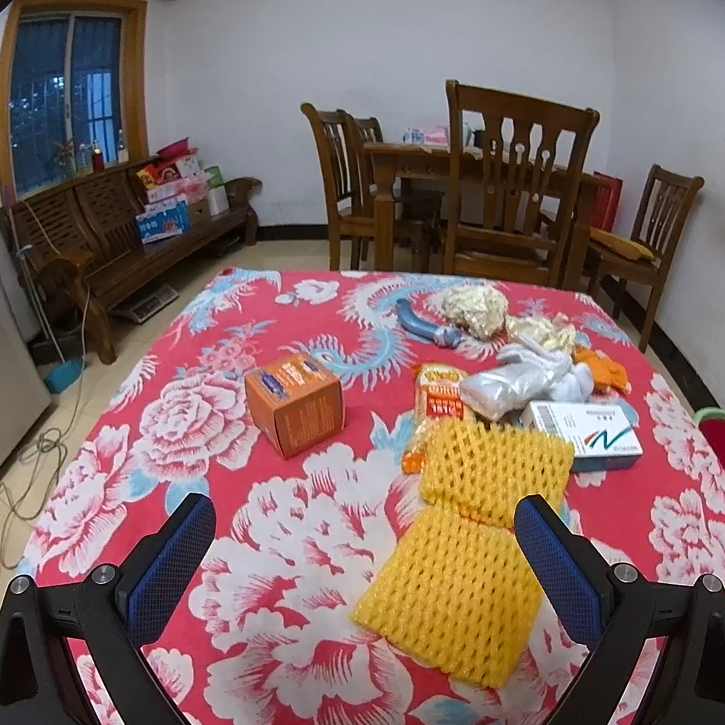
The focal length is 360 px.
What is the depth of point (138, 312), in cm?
154.5
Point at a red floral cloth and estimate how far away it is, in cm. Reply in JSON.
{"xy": [158, 426], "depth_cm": 24.6}
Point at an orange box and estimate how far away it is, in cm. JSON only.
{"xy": [296, 403], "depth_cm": 20.7}
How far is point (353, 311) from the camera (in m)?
0.387
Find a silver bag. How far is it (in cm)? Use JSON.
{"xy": [497, 386], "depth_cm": 21.3}
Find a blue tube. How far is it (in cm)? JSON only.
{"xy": [425, 329], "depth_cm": 33.8}
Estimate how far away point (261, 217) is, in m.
2.418
